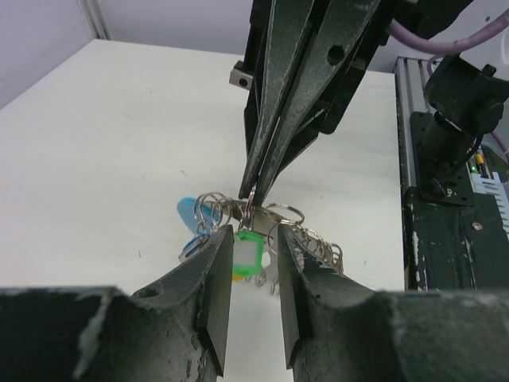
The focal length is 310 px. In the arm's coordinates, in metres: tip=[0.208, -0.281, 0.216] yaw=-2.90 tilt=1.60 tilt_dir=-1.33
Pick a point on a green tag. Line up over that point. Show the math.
Green tag: pixel (248, 255)
Going straight down, the gripper lands at: (257, 263)
Gap right in the image ≈ -0.005 m
Gap up in the image ≈ 0.003 m
Image right, in the arm's axes = (cos(yaw), sin(yaw)) = (cos(-2.90), sin(-2.90)) = (-0.971, -0.239)
Image up, in the arm's axes = (-sin(yaw), cos(yaw)) = (0.239, -0.971)
Move = gap right * image right + gap up * image up = -0.005 * (-0.971, -0.239) + 0.003 * (0.239, -0.971) = (0.006, -0.002) m
New position = tip + move = (0.208, -0.281) + (0.006, -0.002) = (0.214, -0.283) m
Distance to move = sqrt(0.006^2 + (-0.002)^2) = 0.006 m
Lined up to begin with (within 0.02 m)? 0.006 < 0.02, so yes
